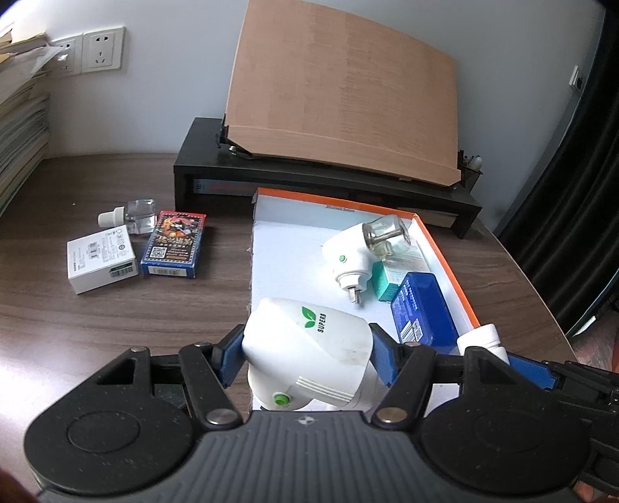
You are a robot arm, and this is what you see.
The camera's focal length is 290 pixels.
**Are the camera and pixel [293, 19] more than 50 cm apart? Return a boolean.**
False

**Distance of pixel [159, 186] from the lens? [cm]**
38.0 cm.

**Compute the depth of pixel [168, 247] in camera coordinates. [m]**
0.276 m.

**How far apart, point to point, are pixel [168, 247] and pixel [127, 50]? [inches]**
14.9 in.

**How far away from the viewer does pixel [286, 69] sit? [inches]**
12.8 in.

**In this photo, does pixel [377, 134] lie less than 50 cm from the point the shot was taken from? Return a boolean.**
True

